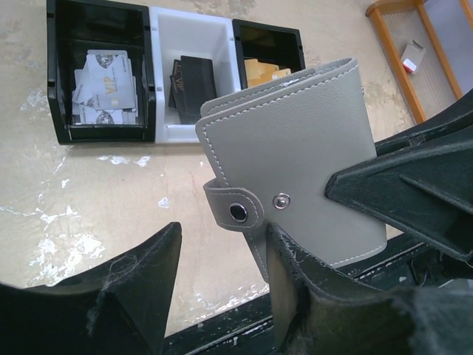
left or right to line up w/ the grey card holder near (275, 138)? Right.
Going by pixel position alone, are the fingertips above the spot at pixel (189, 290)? Yes.
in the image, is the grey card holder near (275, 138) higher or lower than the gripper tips Higher.
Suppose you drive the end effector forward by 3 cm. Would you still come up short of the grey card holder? No.
